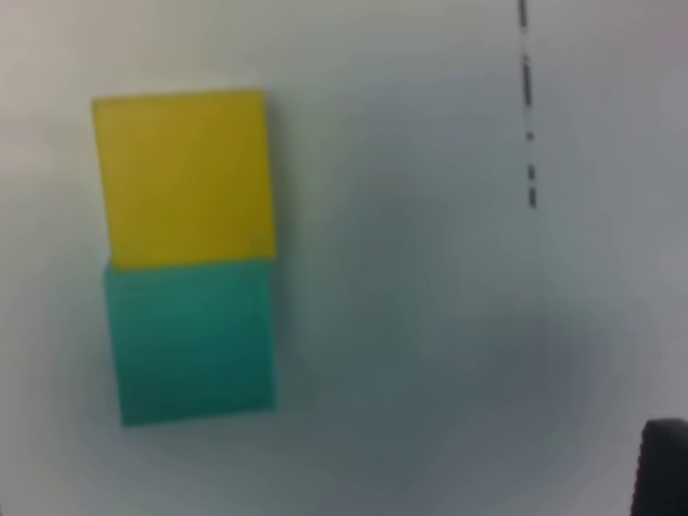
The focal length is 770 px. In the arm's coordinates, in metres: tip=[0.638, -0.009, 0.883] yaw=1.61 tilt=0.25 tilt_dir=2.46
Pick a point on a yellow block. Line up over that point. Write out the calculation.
Yellow block: at (183, 156)
Spot straight below the gripper: (229, 318)
Offset right in the image ≈ -0.011 m
Offset up in the image ≈ 0.041 m
Image right, in the arm's axes = (cos(yaw), sin(yaw)) = (cos(1.61), sin(1.61)) = (-0.039, 0.999)
Image up, in the arm's axes = (-sin(yaw), cos(yaw)) = (-0.999, -0.039)
Move = offset right × image right + offset up × image up = -0.011 × (-0.039, 0.999) + 0.041 × (-0.999, -0.039) = (-0.041, -0.013) m
New position = tip + move = (0.638, -0.009) + (-0.041, -0.013) = (0.597, -0.022) m
Length of the move = √((-0.041)² + (-0.013)²) = 0.043 m
Lined up before the move (within 0.02 m)? 0.043 ≥ 0.02, so no
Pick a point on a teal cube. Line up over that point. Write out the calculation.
Teal cube: at (192, 327)
Spot straight below the gripper: (229, 318)
Offset right in the image ≈ -0.010 m
Offset up in the image ≈ -0.002 m
Image right, in the arm's axes = (cos(yaw), sin(yaw)) = (cos(1.61), sin(1.61)) = (-0.039, 0.999)
Image up, in the arm's axes = (-sin(yaw), cos(yaw)) = (-0.999, -0.039)
Move = offset right × image right + offset up × image up = -0.010 × (-0.039, 0.999) + (-0.002) × (-0.999, -0.039) = (0.002, -0.010) m
New position = tip + move = (0.638, -0.009) + (0.002, -0.010) = (0.640, -0.019) m
Length of the move = √(0.002² + (-0.010)²) = 0.010 m
Lined up before the move (within 0.02 m)? 0.010 < 0.02, so yes
